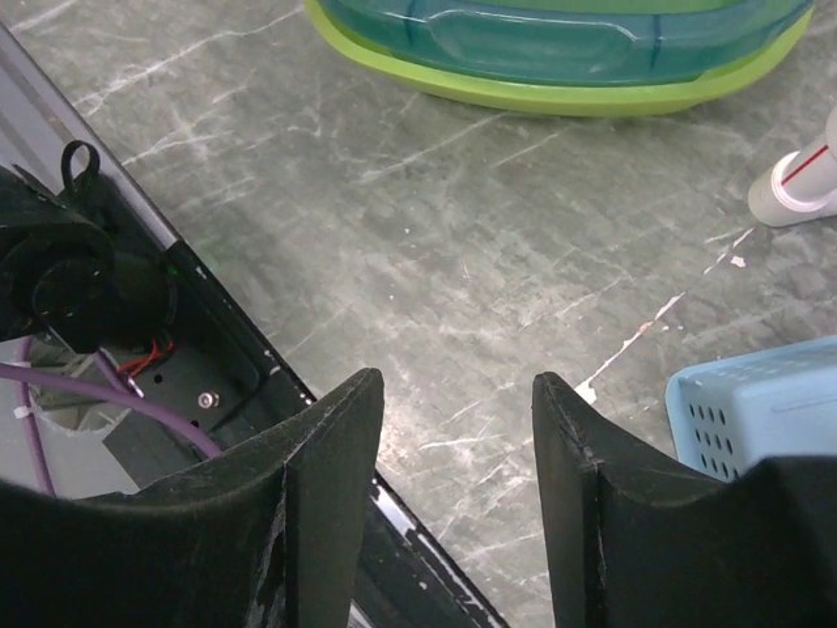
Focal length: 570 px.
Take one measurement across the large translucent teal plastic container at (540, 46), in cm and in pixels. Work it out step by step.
Actual size ≈ 19.0 cm
Edge pixels: (373, 43), (770, 43)
Apparent size = 770 - 373 = 397 px
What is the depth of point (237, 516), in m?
0.061
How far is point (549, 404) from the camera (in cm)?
11.4
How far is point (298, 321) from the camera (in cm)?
37.7
